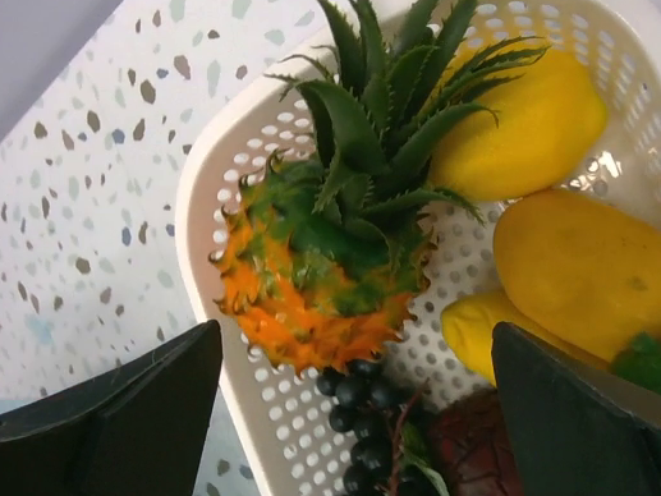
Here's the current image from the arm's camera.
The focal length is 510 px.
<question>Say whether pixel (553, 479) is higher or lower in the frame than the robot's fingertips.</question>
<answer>Lower.</answer>
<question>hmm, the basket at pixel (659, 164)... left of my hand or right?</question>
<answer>Right.</answer>
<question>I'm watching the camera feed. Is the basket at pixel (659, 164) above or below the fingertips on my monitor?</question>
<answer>Above.</answer>
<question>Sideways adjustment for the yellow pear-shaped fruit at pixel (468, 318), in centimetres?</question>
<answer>Right by 5.3 cm.</answer>
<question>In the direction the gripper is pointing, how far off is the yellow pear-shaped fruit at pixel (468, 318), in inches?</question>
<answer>2.2 in.</answer>
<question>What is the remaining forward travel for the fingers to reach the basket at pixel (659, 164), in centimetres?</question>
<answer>7.8 cm.</answer>
